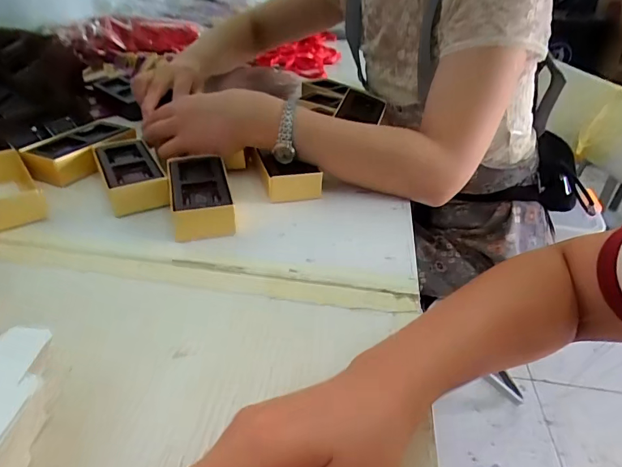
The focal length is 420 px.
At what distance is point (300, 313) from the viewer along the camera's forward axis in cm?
31.5

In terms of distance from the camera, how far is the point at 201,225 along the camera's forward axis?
1.225 feet

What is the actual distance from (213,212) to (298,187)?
0.10 meters

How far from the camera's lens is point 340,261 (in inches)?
14.36

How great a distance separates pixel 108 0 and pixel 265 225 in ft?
2.90

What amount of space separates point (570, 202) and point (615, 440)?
25.98 inches

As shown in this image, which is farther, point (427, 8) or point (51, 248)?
point (427, 8)

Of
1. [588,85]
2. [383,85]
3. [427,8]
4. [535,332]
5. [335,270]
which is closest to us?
[535,332]

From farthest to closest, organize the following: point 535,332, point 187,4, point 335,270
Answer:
point 187,4 → point 335,270 → point 535,332

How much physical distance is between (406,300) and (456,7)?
0.34m

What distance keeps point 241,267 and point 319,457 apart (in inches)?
8.14

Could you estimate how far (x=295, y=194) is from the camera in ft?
1.45

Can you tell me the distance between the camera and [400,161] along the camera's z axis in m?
0.42

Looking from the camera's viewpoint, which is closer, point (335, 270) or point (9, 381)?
point (9, 381)

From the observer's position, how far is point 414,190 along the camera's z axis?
449 millimetres

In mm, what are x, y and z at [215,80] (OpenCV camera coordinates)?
(-148, -237, 656)

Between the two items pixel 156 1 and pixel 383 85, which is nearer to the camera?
pixel 383 85

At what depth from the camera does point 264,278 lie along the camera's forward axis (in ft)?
1.12

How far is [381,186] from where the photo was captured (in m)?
0.45

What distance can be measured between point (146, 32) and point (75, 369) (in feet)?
2.54

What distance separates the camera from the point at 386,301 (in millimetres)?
329

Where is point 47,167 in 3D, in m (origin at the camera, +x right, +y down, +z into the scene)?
(-0.280, -0.070, 0.446)

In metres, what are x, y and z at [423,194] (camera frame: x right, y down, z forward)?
(0.120, -0.041, 0.454)
